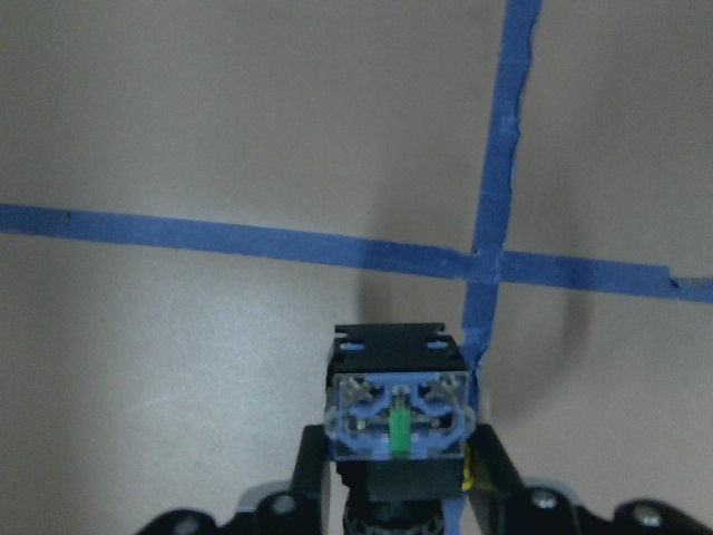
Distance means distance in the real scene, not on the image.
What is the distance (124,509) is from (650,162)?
21.4 cm

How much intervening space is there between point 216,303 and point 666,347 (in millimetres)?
144

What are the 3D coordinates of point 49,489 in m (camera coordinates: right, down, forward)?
(-0.116, 0.083, 0.194)

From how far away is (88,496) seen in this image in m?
0.192

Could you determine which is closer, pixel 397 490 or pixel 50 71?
pixel 397 490

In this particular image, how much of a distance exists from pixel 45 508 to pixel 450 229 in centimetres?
18.4

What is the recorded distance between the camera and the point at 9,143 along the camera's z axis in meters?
0.170

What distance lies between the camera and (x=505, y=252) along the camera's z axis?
0.159m

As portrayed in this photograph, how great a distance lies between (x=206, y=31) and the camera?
0.514 feet

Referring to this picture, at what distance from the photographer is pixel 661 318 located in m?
0.158

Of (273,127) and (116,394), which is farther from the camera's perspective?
(116,394)

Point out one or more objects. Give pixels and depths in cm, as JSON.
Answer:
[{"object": "button", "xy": [398, 415], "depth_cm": 13.6}, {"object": "tape cross", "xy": [487, 268], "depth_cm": 16.0}]

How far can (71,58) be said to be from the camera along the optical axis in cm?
16.3

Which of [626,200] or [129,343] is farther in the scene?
[129,343]

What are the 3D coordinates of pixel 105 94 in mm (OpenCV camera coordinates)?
(-80, -56, 164)

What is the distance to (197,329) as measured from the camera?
175 mm

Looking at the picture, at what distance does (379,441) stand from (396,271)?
0.174 ft

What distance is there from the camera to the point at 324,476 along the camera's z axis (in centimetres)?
13.5
